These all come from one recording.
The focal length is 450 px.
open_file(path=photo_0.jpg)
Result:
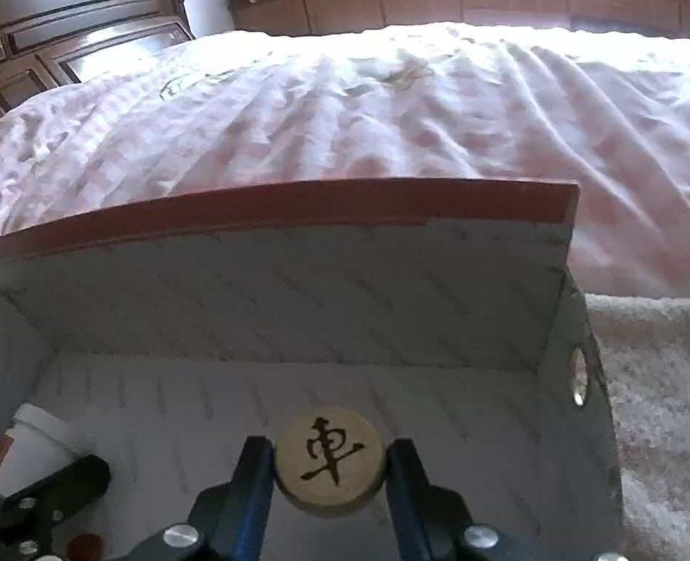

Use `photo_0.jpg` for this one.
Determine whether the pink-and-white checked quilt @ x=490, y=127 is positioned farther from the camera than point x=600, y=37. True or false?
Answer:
false
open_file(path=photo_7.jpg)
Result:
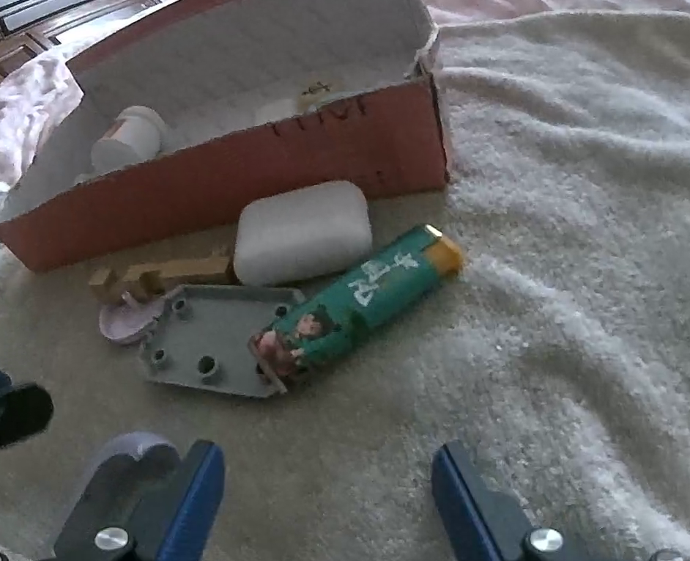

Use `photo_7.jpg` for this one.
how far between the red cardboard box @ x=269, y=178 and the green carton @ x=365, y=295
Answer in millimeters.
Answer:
76
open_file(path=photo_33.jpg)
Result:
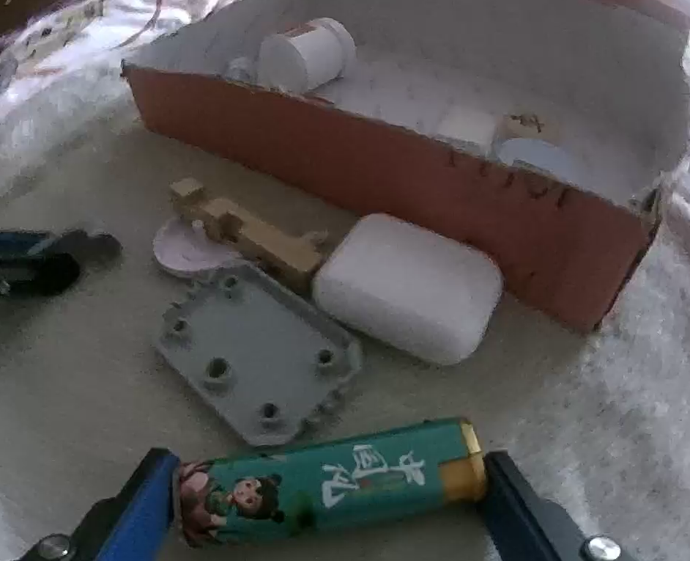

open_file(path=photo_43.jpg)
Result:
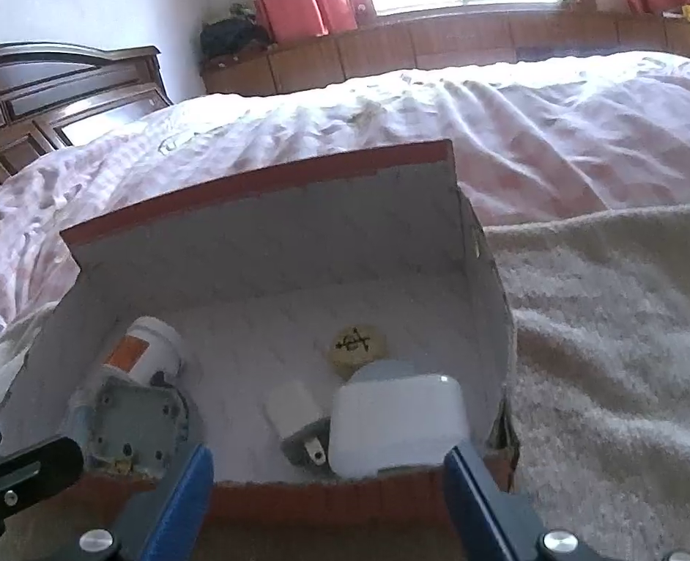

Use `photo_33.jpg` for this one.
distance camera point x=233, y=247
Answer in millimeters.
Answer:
167
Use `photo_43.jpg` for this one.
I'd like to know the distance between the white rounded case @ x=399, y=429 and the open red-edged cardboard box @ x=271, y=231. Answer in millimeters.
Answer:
157
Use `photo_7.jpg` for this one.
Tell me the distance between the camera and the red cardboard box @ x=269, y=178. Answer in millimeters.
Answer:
190
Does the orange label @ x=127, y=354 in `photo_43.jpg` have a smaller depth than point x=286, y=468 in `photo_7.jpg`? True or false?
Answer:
false
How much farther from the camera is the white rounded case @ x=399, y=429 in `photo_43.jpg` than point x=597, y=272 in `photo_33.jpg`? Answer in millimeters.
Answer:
39
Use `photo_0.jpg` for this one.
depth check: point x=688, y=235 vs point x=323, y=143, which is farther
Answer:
point x=323, y=143
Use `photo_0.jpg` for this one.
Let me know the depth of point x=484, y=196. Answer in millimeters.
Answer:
114
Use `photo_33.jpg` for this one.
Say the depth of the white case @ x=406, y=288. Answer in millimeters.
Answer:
134
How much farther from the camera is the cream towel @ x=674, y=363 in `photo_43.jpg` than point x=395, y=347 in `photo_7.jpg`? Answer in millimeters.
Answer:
37
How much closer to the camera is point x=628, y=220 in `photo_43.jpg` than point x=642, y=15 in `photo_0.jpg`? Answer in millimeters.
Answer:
1272
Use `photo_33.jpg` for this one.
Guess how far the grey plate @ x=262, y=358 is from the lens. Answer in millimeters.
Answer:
137
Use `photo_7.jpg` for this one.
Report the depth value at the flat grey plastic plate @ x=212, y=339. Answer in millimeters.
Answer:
165
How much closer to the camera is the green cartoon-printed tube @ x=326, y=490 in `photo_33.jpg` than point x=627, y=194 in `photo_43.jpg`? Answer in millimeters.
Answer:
196
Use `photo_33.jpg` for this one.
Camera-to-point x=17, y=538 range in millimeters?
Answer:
100
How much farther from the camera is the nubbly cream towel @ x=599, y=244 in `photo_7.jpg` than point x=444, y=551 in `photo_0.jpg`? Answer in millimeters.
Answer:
83
